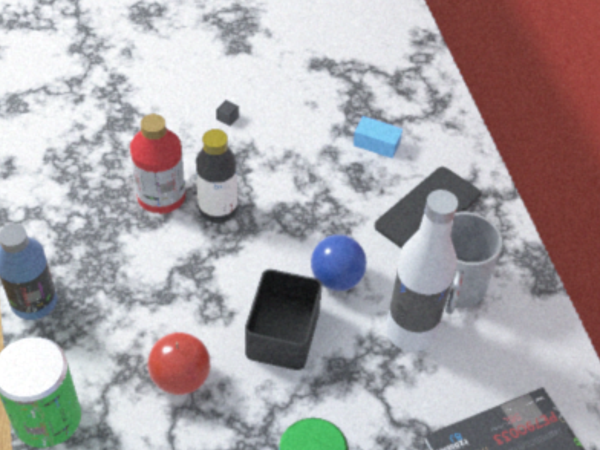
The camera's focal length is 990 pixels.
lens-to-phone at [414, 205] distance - 49.5in
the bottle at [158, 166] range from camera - 46.2in
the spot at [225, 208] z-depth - 48.0in
